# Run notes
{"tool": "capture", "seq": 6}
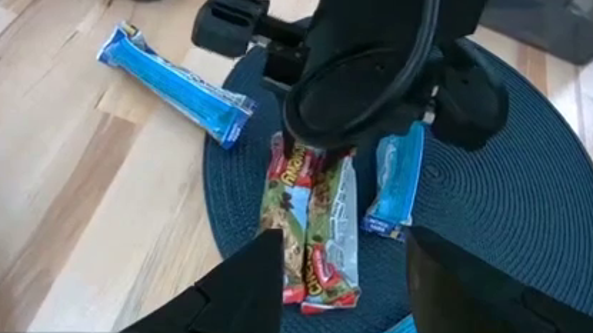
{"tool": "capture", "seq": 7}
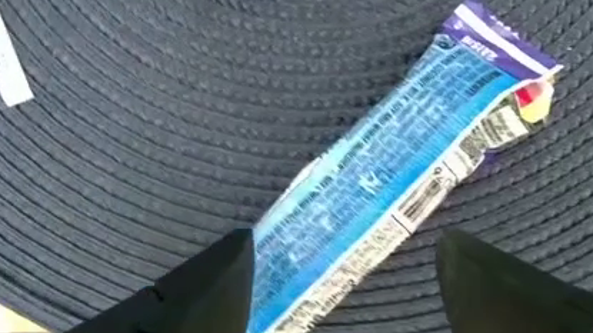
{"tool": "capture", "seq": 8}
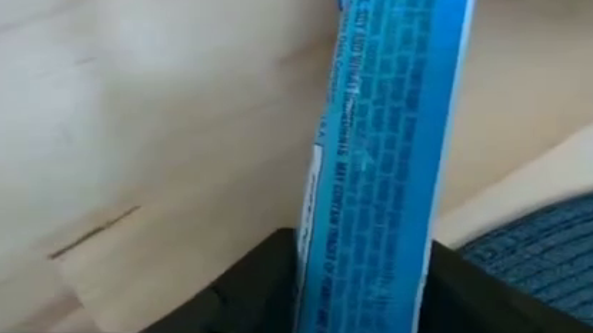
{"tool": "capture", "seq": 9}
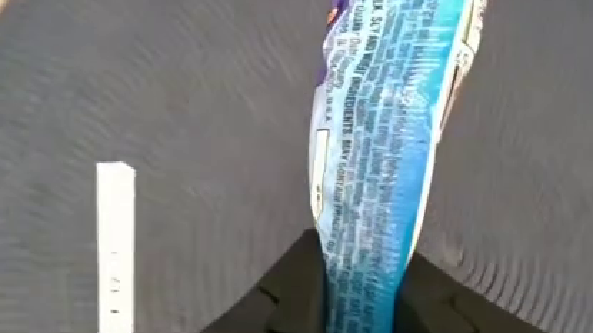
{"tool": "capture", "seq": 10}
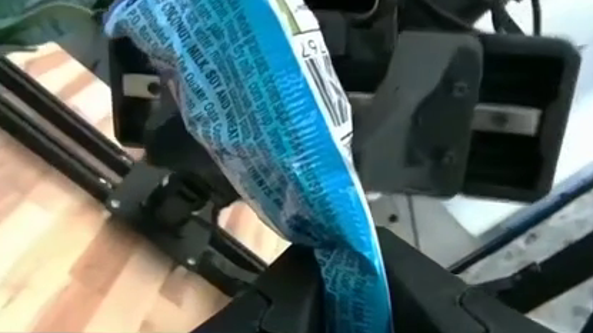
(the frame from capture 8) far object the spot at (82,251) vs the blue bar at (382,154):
The spot at (82,251)
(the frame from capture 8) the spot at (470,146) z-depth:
117 mm
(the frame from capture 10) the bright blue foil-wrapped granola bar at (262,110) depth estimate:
88 mm
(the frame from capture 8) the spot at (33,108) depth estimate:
94 mm
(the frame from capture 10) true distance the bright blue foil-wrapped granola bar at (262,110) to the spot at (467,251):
3502 mm
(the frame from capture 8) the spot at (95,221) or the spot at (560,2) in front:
The spot at (95,221)
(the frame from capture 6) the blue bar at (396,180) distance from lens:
367 mm
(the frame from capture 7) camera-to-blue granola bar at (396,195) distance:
122 mm
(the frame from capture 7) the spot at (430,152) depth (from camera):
123 mm
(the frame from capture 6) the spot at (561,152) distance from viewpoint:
458 mm
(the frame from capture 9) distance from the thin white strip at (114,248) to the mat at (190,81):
67 mm
